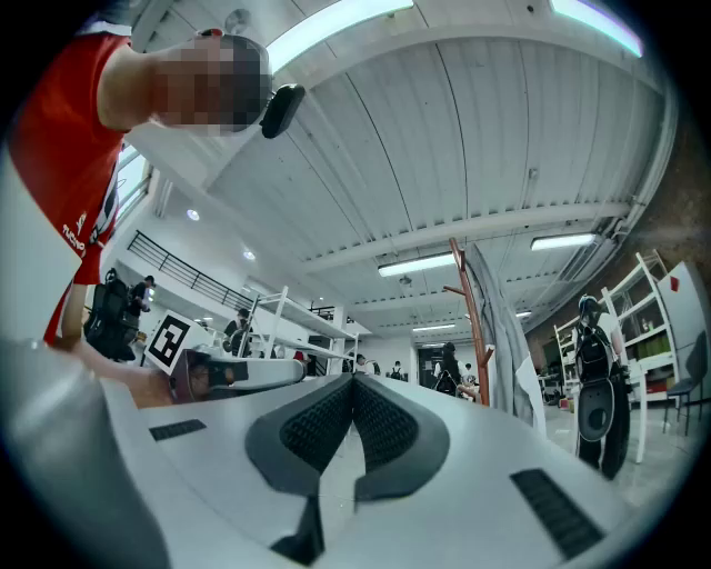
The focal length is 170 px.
Pixel 491,249 lies at roughly 2.23 meters from the camera.
The camera's distance to pixel 307,347 comes out to 2.32 meters.
Of the two, pixel 444,308 and pixel 344,137, the one nearest the camera is pixel 344,137.
The camera sees pixel 418,148 at a depth of 1.28 meters.
The scene depth at pixel 291,221 is 2.18 meters.
Pixel 330,220 is at a depth of 2.13 meters.
